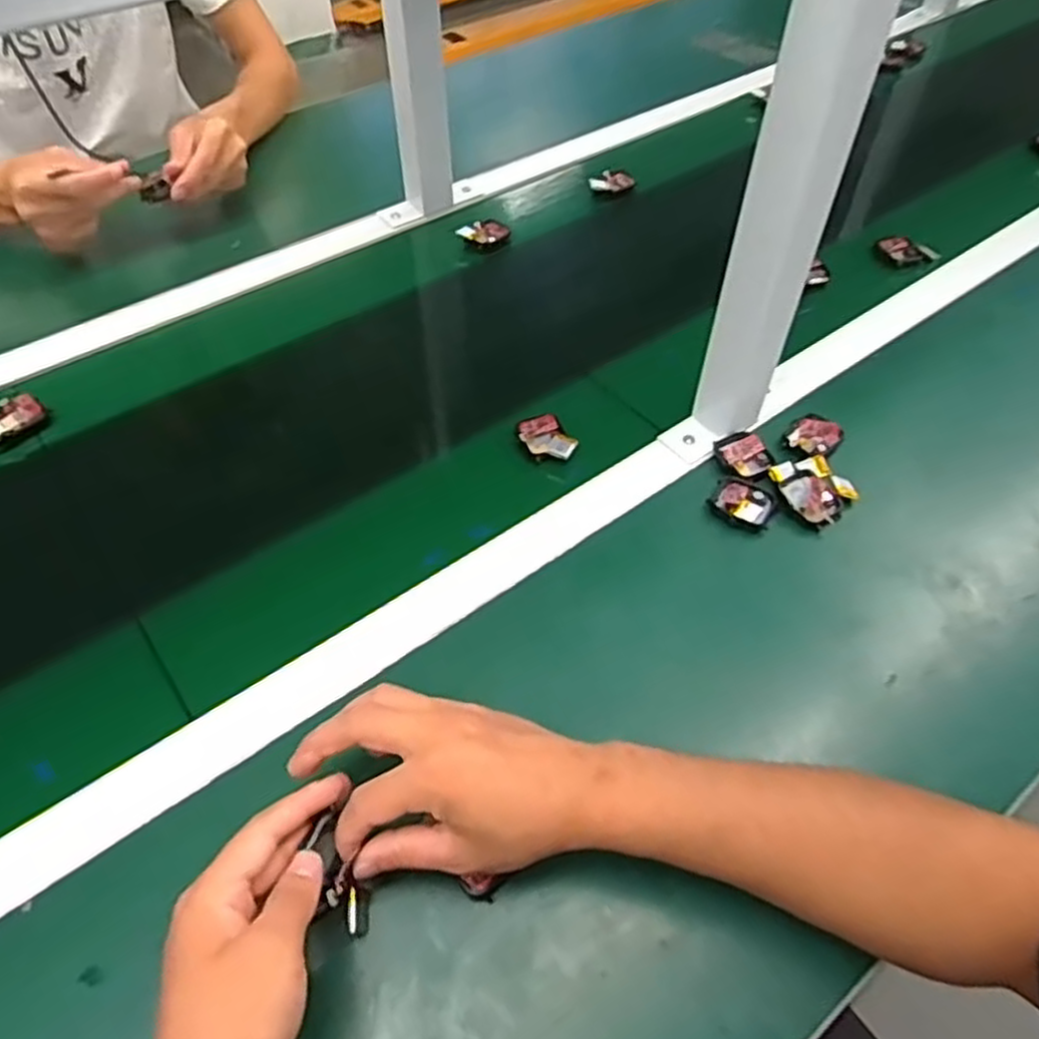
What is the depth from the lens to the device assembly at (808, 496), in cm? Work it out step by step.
Edge pixels: (779, 463), (835, 522)
Physical size parallel to the image plane ≈ 6.1 cm
Size in pixels = √((835 - 779)² + (522 - 463)²) = 81 px
Focal length ≈ 750 px
Depth = focal length · physical size / size in pixels = 750 · 6.1 / 81 = 56.5 cm
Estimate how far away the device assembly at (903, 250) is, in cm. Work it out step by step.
Edge pixels: (874, 253), (938, 253)
Physical size parallel to the image plane ≈ 6.6 cm
Size in pixels = 938 - 874 = 64 px
Depth = focal length · physical size / size in pixels = 750 · 6.6 / 64 = 77.3 cm
